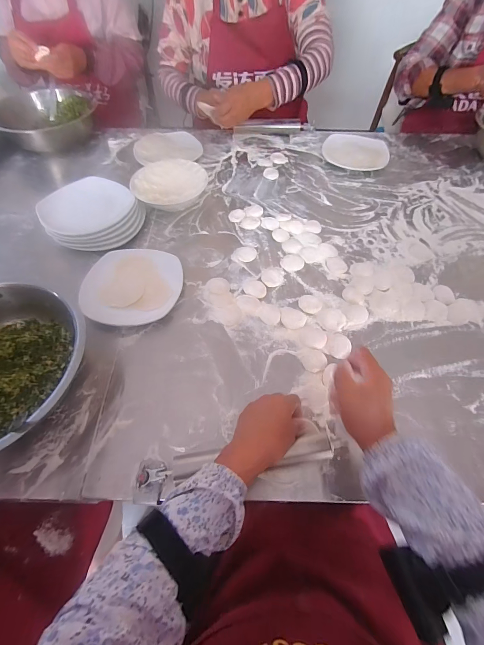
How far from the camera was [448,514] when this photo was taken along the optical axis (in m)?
0.266

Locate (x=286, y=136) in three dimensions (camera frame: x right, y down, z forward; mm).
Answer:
(132, -556, 884)

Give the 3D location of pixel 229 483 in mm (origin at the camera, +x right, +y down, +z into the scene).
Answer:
(-12, 154, 284)

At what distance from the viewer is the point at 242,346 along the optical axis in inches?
19.59

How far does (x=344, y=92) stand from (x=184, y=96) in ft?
4.364

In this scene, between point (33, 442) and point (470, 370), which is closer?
point (33, 442)

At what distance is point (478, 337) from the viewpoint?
511mm

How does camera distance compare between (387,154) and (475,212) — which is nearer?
(475,212)

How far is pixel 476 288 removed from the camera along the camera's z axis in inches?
22.54

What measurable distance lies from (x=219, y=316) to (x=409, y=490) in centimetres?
35.9

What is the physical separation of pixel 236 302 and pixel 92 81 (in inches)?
36.05

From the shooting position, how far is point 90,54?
87.7cm

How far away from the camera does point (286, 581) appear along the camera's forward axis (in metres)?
0.386

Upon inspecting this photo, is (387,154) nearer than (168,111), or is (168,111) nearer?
(387,154)

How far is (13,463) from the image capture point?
1.316ft

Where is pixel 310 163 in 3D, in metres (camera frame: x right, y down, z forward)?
(0.184, -0.429, 0.800)

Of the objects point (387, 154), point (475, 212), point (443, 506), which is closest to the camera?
point (443, 506)

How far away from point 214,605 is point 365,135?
3.530 feet

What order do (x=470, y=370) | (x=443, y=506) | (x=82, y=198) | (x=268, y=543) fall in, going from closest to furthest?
(x=443, y=506), (x=268, y=543), (x=470, y=370), (x=82, y=198)

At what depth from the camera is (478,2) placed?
0.776m

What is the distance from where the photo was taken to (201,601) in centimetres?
35.9

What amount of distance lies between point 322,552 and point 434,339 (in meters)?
0.378

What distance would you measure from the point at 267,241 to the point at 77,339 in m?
0.411
